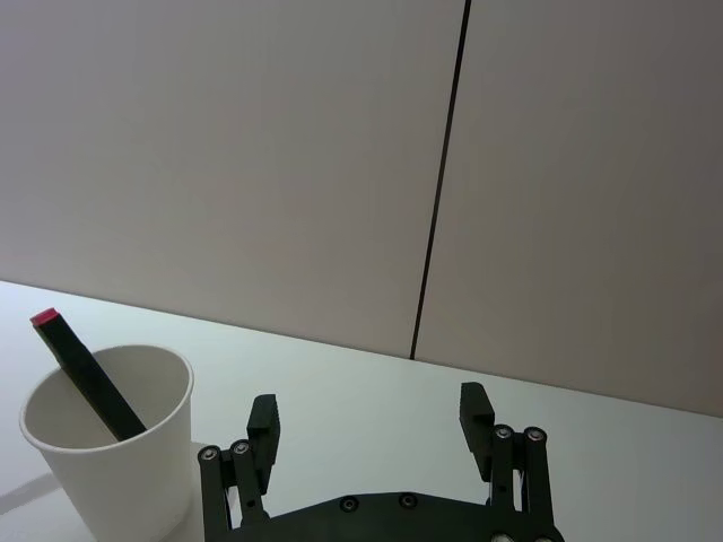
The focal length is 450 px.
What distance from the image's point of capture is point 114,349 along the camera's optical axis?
0.283 metres

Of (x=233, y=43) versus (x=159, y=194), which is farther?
(x=159, y=194)

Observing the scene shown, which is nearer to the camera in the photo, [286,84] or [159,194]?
[286,84]

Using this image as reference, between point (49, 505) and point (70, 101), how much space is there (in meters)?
0.350

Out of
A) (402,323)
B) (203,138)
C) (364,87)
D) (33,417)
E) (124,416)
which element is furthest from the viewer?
(402,323)

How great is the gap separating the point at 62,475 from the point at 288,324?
0.900 feet

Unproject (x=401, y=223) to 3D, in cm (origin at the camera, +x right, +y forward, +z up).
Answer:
(3.9, 40.9, 4.4)

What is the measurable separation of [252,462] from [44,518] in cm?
27.1

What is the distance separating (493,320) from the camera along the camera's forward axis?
437mm

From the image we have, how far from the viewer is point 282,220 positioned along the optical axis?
434mm

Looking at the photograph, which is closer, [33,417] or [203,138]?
[33,417]

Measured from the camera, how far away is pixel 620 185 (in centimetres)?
35.3

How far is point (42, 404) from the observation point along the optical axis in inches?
9.80

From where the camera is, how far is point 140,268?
50.1 cm

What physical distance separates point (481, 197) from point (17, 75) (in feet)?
1.466

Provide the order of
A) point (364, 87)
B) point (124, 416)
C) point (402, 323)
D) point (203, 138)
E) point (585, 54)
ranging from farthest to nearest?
point (402, 323) → point (203, 138) → point (364, 87) → point (585, 54) → point (124, 416)

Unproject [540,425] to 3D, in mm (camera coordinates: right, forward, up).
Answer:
(169, 412, -143)

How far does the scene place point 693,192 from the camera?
0.343 meters

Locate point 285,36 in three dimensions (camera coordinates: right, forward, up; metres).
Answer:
(-0.059, 0.353, 0.188)

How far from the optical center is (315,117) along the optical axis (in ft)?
1.244

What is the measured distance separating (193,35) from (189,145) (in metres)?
0.095

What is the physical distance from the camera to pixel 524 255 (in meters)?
0.399

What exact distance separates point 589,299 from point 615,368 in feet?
0.282
